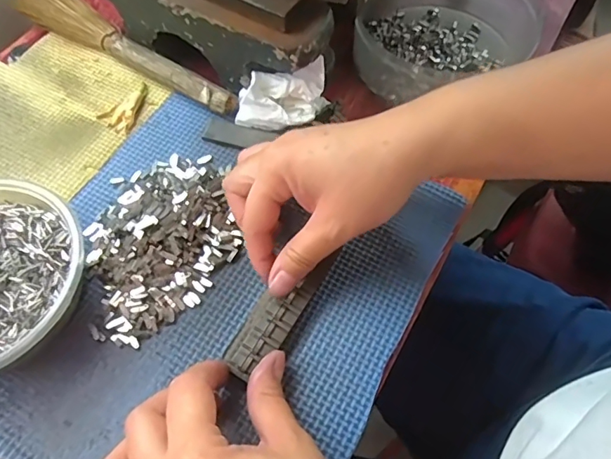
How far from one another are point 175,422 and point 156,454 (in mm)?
17

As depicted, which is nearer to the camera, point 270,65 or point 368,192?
point 368,192

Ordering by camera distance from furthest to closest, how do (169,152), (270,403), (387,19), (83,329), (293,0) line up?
(387,19) → (169,152) → (293,0) → (83,329) → (270,403)

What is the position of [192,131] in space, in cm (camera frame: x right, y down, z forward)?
(-8.4, -7.3, 35.9)

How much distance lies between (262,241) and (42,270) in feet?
0.403

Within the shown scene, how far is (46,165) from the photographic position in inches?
13.48

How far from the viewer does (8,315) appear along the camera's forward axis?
260 millimetres

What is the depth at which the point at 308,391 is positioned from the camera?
0.268 m

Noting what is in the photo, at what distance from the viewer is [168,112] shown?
1.209ft

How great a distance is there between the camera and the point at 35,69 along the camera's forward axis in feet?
1.281

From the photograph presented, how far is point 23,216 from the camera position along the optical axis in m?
0.282

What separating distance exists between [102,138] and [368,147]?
0.214 meters

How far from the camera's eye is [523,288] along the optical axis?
0.430 m

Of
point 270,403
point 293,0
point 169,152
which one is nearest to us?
point 270,403

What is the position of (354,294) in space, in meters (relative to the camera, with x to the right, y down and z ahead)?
(0.030, 0.039, 0.297)

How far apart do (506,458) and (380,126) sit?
23.2 centimetres

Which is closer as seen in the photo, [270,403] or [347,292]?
[270,403]

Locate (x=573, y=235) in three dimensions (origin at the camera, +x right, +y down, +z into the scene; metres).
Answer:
(0.345, 0.008, 0.631)

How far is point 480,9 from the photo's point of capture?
430 millimetres

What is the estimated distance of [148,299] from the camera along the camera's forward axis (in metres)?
0.286

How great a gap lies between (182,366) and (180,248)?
0.227 feet

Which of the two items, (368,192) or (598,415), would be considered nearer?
(368,192)

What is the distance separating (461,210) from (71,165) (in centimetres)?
27.3
